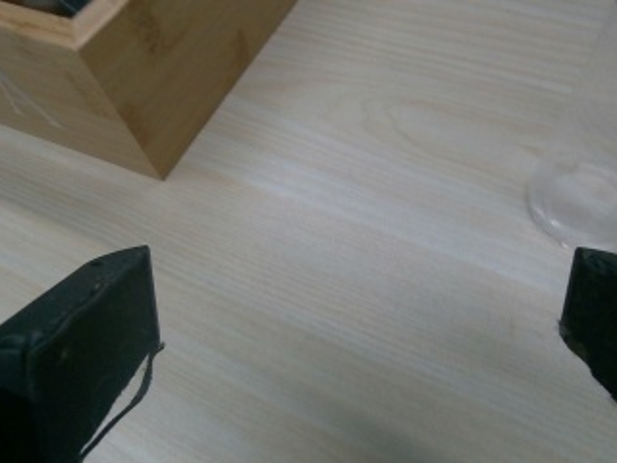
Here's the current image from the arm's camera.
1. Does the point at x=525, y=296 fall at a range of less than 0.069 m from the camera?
nope
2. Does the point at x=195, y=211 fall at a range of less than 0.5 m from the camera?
yep
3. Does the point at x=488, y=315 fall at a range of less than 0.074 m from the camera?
nope
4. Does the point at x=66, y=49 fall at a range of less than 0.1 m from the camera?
nope
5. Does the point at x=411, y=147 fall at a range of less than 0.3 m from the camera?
yep
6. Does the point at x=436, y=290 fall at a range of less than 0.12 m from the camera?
nope
